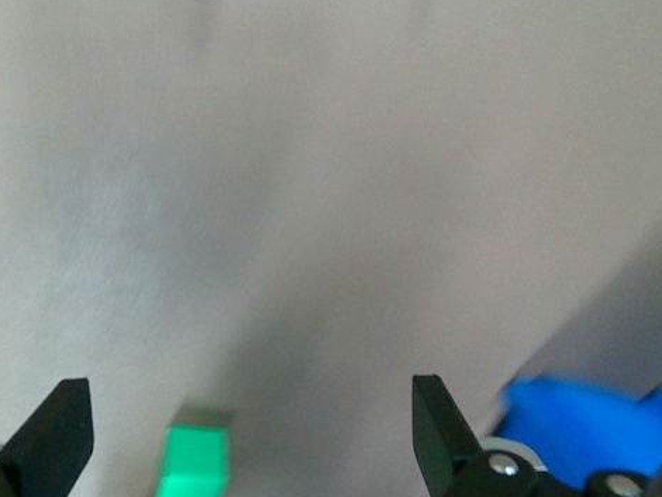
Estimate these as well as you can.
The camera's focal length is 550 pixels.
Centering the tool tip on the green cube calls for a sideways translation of 46 mm left.
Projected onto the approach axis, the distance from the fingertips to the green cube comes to 160 mm.
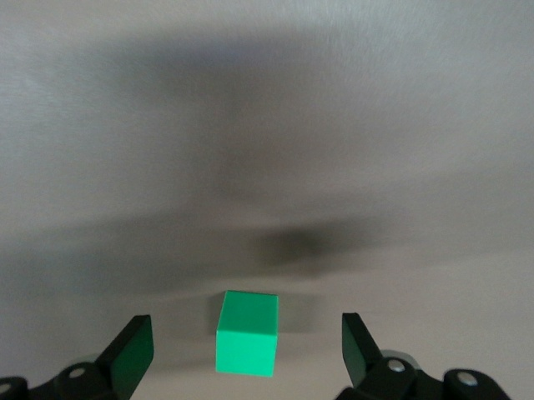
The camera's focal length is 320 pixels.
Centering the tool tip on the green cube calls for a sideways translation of 2 mm left.
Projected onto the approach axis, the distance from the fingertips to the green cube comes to 32 mm.
